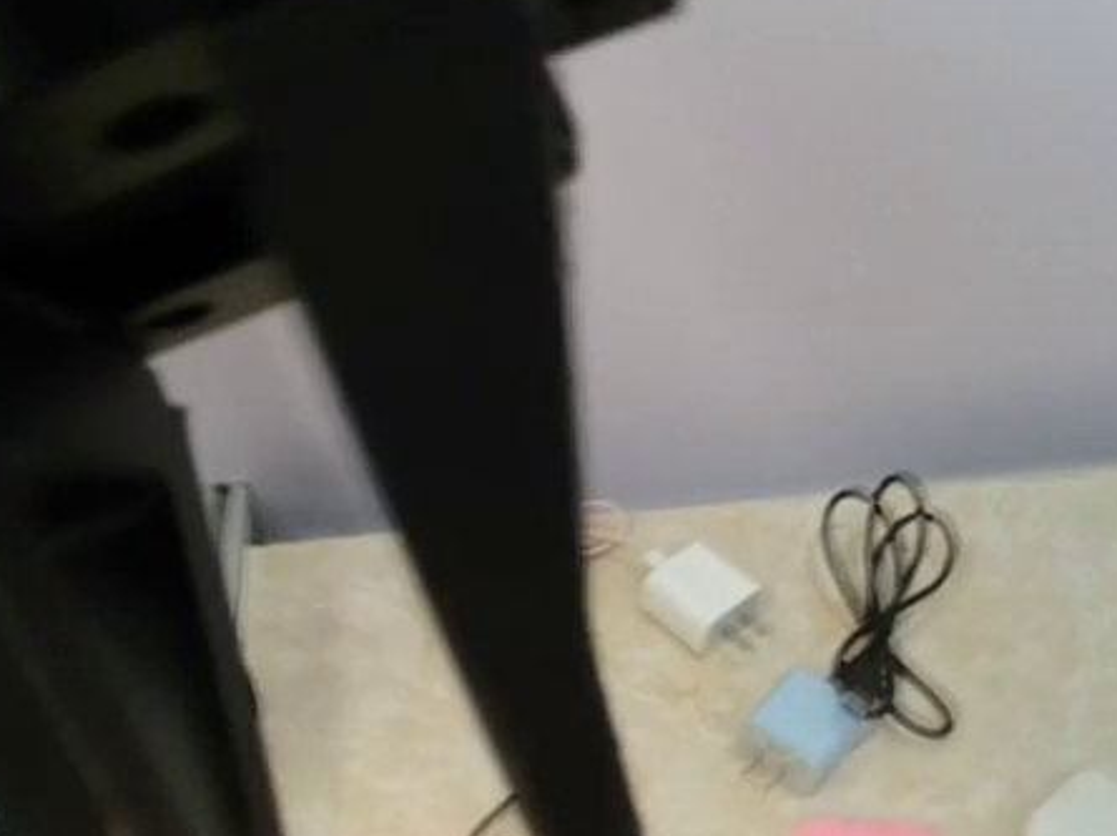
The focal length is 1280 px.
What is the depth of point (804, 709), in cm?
55.1
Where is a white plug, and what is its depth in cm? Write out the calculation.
Location: (696, 593)
Endpoints: (651, 556), (742, 631)
Apparent size = sqrt((742 - 651)^2 + (631 - 556)^2) = 118 px
Actual size: about 5.9 cm
Distance = focal length * actual size / apparent size = 1280 * 5.9 / 118 = 64.0 cm
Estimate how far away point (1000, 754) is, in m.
0.56
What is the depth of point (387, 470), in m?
0.08
